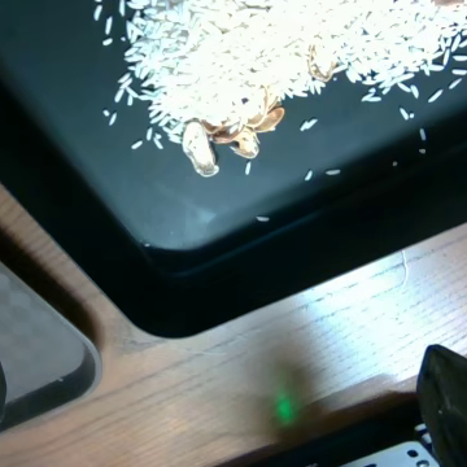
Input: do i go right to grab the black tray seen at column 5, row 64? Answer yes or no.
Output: No
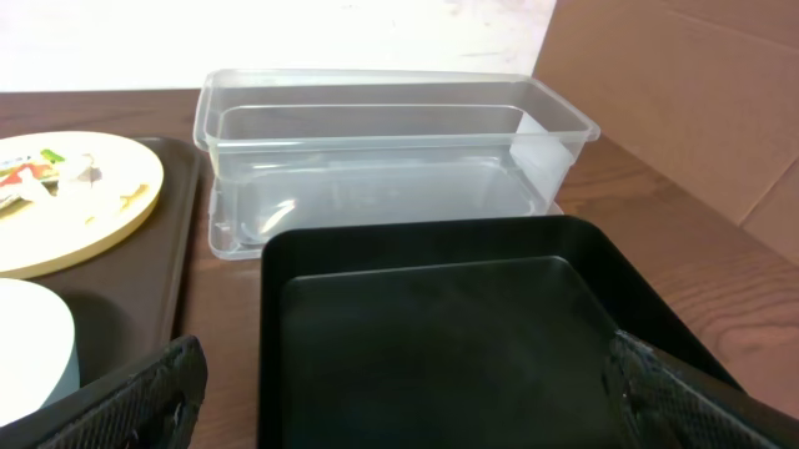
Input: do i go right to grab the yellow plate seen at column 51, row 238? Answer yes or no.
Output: No
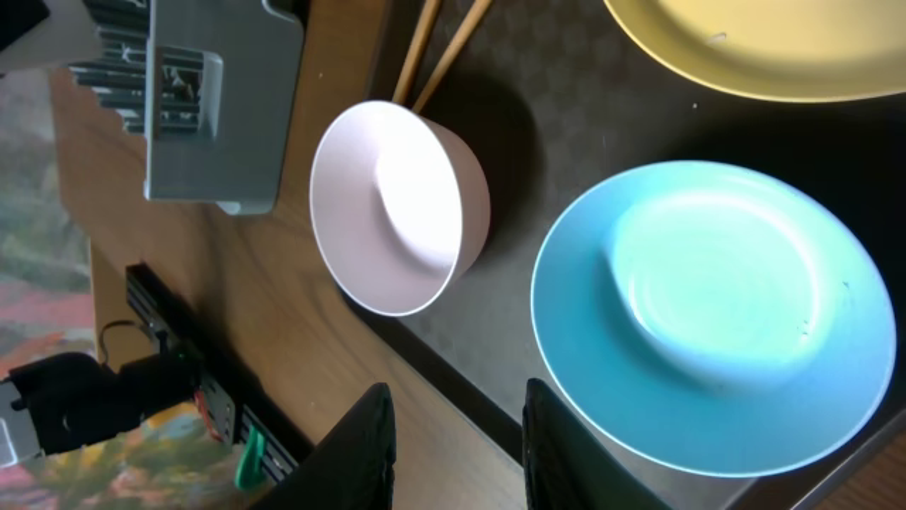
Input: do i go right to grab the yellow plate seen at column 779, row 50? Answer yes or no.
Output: Yes
